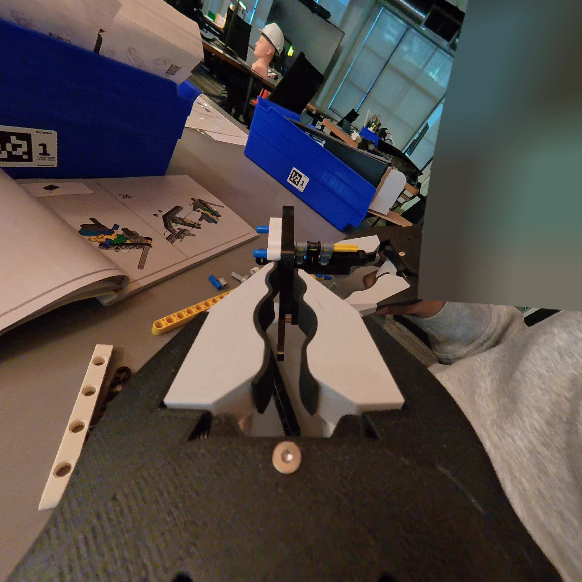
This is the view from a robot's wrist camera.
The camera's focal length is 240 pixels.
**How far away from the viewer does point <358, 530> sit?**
4.1 cm

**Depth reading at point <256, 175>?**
46.6 cm

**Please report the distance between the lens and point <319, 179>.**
46.7 cm

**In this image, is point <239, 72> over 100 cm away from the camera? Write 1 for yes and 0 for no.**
1

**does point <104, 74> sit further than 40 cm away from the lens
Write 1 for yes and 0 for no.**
0

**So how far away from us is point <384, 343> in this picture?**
8.3 cm

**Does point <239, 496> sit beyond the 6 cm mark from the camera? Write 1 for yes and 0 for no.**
0

